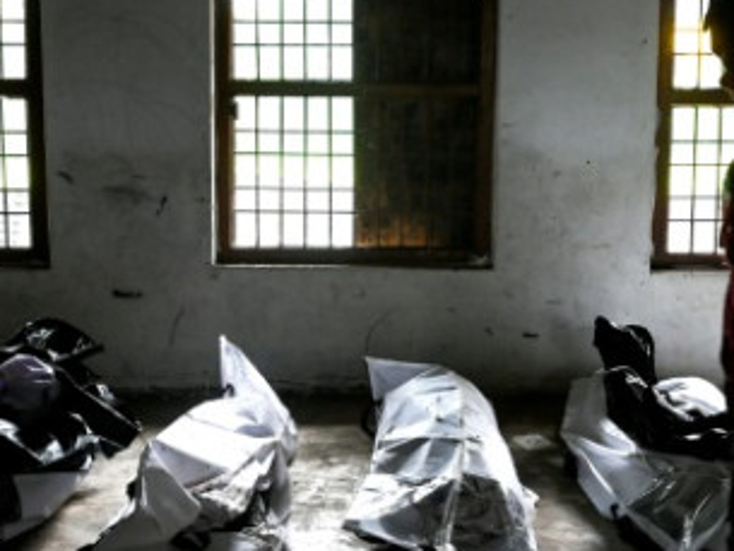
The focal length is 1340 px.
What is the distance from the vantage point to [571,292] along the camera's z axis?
587cm

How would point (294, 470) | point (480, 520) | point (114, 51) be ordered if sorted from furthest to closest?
point (114, 51), point (294, 470), point (480, 520)

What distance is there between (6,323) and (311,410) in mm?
1395

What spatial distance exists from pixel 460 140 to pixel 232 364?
1.62 meters

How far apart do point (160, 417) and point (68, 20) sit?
171 cm

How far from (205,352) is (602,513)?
218 centimetres

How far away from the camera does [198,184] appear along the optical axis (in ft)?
19.0

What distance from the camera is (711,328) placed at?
589 cm

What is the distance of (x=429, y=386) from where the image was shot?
501cm

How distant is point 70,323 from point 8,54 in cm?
118

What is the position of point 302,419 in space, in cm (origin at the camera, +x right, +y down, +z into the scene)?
(-27, 60, 551)

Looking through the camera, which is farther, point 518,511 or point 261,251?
point 261,251

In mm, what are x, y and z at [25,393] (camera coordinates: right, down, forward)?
(-1134, 394, 4492)

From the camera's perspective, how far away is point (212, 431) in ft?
13.8

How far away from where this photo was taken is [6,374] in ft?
14.9

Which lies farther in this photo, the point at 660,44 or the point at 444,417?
the point at 660,44

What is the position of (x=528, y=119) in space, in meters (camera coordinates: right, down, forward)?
(0.70, -0.67, 5.78)

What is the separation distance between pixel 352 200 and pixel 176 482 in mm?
2363

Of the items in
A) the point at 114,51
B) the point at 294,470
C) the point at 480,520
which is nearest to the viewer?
the point at 480,520

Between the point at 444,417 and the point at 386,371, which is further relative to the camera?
the point at 386,371

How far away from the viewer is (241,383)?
4799 millimetres

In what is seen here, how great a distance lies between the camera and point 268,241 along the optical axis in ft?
19.6

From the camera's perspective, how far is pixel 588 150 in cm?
581
